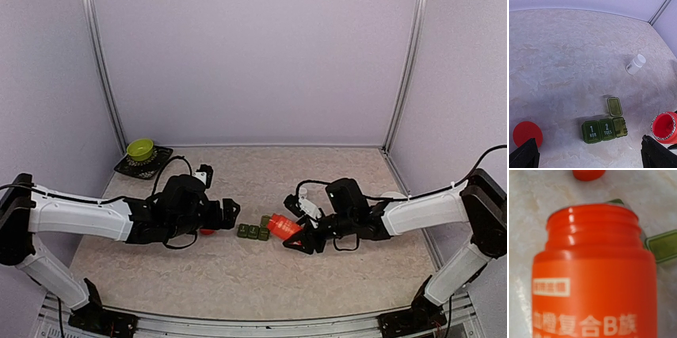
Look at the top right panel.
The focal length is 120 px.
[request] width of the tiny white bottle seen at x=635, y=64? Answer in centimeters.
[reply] 3.2
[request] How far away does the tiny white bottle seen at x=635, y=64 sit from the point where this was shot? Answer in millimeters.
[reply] 306
